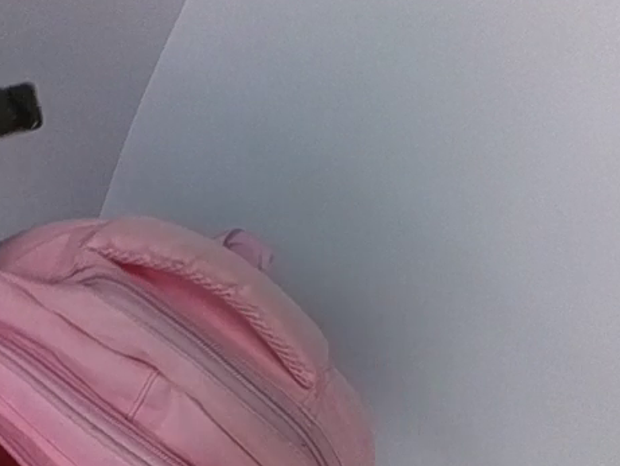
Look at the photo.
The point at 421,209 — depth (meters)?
about 0.623 meters
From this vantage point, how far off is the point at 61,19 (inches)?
about 22.6 inches
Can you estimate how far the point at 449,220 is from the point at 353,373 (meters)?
about 0.280 meters
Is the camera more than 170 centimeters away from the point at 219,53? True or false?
false
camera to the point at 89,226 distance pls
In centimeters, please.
about 22.5 centimeters
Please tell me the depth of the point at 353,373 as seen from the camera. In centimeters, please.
about 69.5 centimeters
